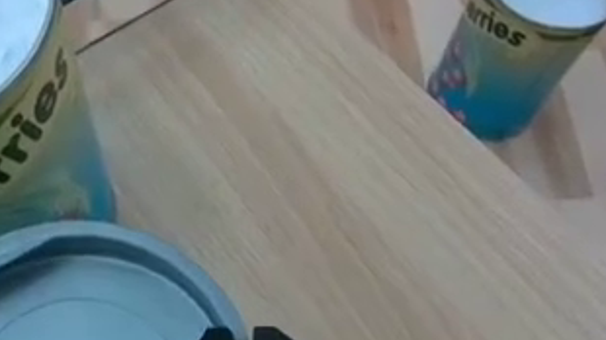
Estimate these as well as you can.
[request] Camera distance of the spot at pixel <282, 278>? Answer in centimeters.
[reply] 20.2 centimeters
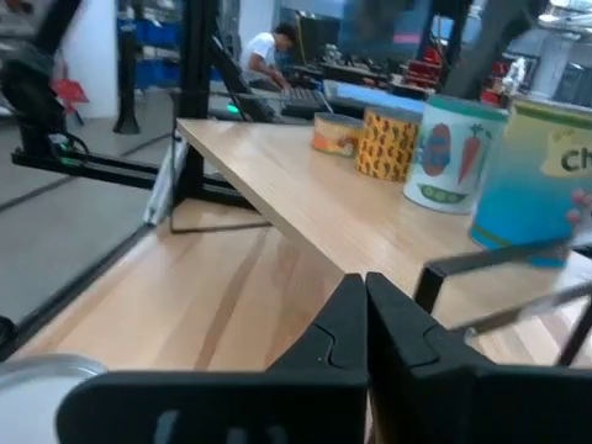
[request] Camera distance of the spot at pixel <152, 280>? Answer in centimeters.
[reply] 43.4 centimeters
